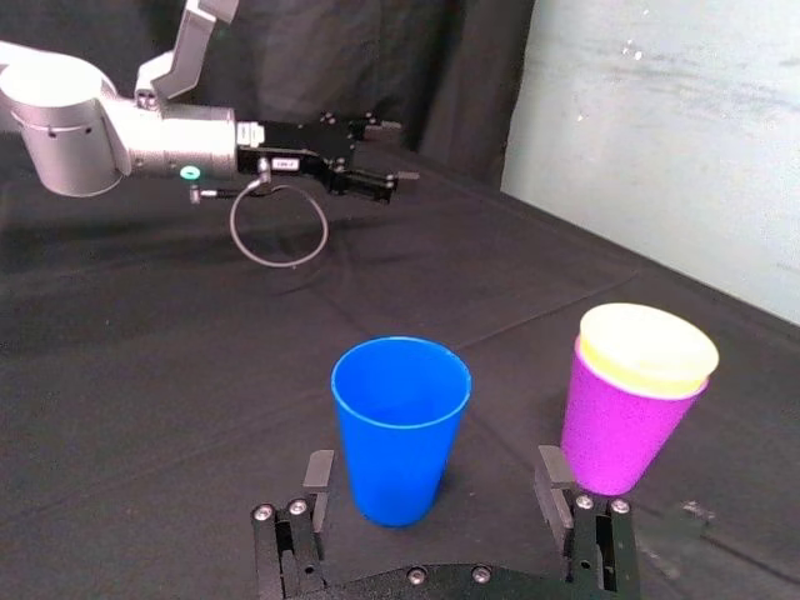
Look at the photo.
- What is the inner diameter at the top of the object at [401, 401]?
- about 6.0 centimetres
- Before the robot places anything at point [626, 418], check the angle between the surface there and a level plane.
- about 83 degrees
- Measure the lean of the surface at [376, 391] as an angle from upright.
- about 5 degrees
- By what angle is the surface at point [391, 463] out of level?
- about 81 degrees
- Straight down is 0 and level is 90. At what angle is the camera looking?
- about 59 degrees
